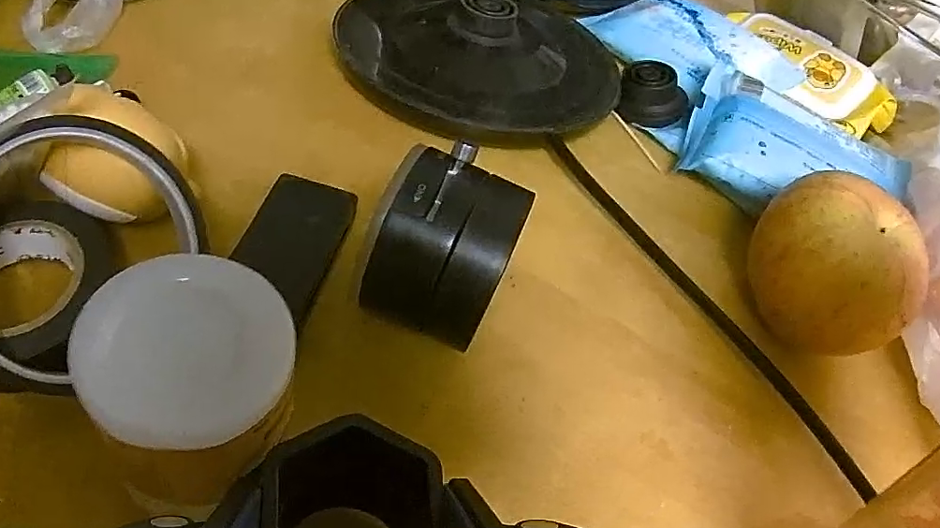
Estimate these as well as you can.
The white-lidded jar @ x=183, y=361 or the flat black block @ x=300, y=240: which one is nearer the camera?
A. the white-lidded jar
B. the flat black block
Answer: A
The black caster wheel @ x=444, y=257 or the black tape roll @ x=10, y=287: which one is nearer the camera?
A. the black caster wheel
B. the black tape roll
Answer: A
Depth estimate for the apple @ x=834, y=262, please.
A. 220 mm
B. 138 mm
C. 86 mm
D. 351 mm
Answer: A
